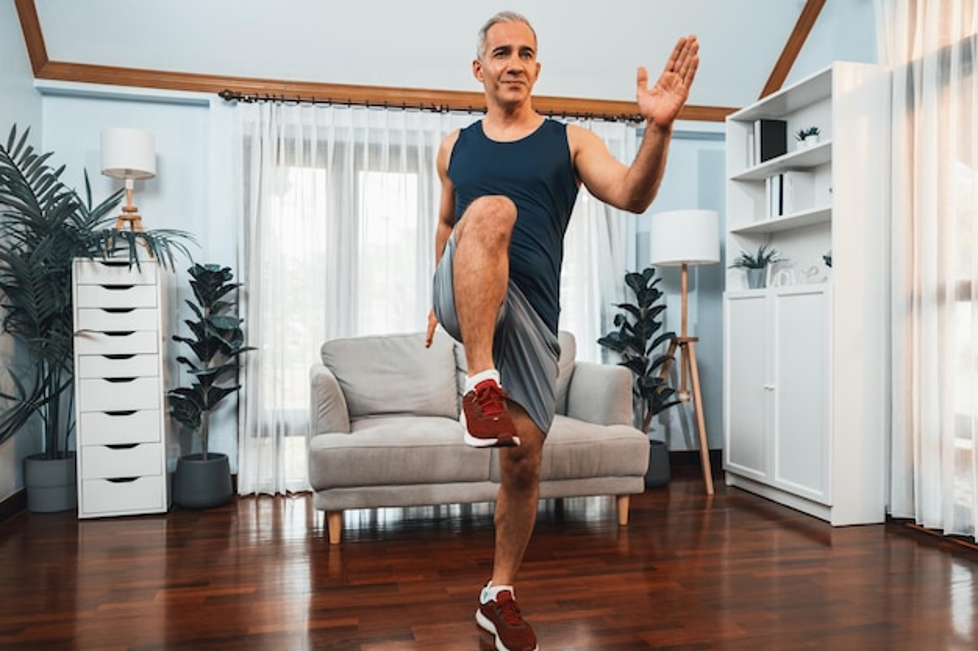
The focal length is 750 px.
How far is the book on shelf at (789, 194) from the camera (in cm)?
410.9
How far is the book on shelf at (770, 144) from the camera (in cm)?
419.5
